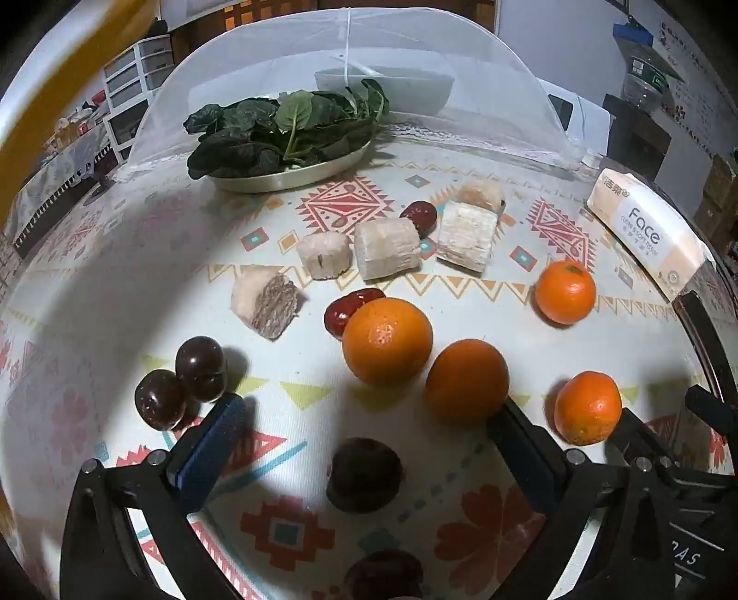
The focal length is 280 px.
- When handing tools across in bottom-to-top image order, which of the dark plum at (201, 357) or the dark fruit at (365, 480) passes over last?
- The dark plum
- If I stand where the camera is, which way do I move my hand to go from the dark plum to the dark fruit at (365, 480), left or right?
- Right
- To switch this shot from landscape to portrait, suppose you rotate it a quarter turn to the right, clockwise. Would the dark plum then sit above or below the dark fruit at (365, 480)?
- Above
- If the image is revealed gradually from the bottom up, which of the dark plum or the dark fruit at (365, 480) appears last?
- The dark plum
